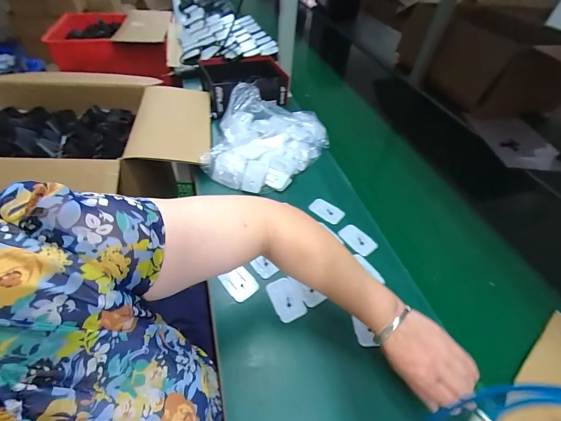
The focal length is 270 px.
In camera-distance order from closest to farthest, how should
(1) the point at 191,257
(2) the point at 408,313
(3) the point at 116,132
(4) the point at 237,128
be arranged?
(1) the point at 191,257
(2) the point at 408,313
(4) the point at 237,128
(3) the point at 116,132

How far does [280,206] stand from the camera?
0.326 meters

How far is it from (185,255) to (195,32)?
4.167 feet

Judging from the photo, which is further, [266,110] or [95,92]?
[95,92]

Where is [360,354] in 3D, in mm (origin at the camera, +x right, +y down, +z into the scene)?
(118, 211, 394)

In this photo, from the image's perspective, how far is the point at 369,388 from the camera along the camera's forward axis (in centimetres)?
36.3

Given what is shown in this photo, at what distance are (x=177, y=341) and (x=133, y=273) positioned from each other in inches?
4.27

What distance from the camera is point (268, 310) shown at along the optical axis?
0.430 metres

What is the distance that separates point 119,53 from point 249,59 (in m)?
0.656

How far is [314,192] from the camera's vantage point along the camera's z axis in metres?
0.612

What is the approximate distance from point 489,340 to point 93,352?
0.540 metres

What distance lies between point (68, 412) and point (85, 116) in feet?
2.570

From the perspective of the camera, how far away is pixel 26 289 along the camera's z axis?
15.8 centimetres

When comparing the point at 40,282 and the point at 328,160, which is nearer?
the point at 40,282

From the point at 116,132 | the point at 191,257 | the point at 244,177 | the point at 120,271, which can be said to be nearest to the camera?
the point at 120,271

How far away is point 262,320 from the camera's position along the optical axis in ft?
1.387

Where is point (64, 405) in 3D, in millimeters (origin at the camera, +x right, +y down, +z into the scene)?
(-128, 116, 161)

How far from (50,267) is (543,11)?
2361 mm

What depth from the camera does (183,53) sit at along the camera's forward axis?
1121 mm

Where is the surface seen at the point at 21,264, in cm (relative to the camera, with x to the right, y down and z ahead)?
(-15.6, 3.3, 16.3)

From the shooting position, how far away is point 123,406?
0.188 m

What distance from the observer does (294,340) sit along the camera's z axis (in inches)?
16.11

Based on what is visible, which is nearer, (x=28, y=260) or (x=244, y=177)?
(x=28, y=260)
